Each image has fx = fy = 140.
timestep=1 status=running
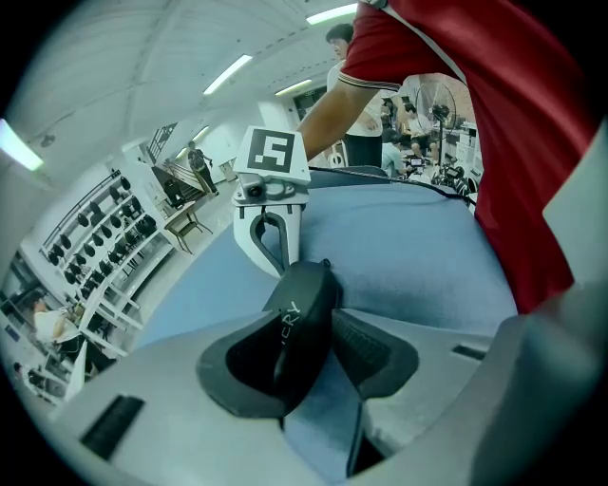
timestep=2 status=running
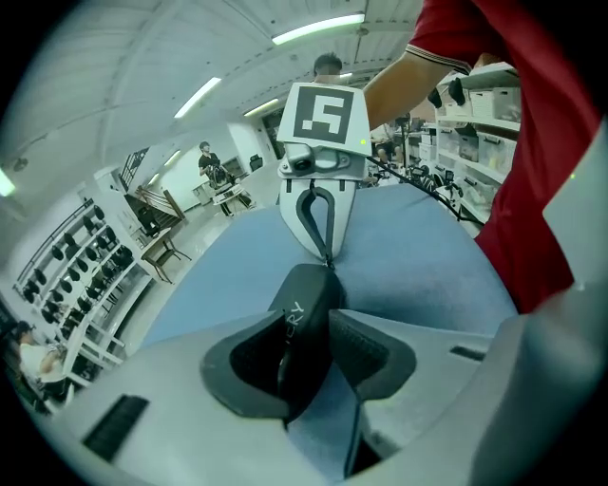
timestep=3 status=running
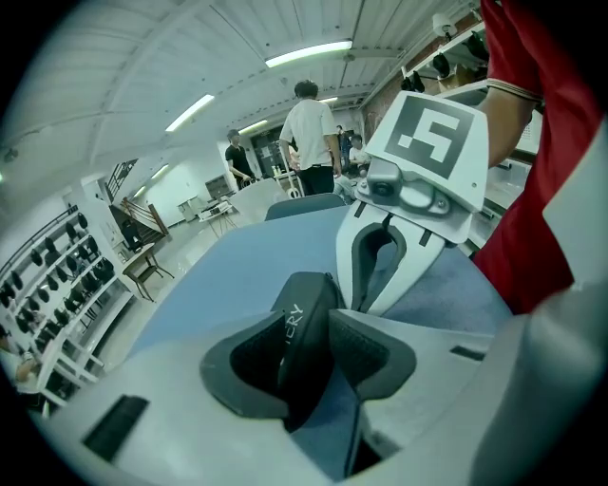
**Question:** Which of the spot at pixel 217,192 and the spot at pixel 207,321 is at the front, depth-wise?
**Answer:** Pretty sure it's the spot at pixel 207,321.

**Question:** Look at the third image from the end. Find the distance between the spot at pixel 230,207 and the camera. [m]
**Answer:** The spot at pixel 230,207 sits about 3.317 meters away.

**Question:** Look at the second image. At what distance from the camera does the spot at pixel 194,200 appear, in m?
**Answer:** 4.915 meters or so.

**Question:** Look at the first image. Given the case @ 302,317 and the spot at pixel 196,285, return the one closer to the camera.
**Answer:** The case @ 302,317.

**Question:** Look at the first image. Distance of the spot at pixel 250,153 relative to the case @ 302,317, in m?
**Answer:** I'd say 0.177 meters.

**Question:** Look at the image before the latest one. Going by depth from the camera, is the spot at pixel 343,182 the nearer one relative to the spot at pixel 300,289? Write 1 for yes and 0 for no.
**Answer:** 0

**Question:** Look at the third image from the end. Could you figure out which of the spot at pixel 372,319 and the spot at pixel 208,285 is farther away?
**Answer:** It would be the spot at pixel 208,285.

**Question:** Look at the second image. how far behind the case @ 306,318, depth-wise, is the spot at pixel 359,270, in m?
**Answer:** It's 0.094 meters farther away.

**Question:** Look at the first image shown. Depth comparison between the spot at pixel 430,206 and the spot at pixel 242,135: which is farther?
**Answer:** Farther: the spot at pixel 242,135

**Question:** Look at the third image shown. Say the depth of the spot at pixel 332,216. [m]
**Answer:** Estimated at 0.389 meters.

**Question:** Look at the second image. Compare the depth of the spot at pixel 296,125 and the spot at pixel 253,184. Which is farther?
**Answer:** My answer is the spot at pixel 253,184.

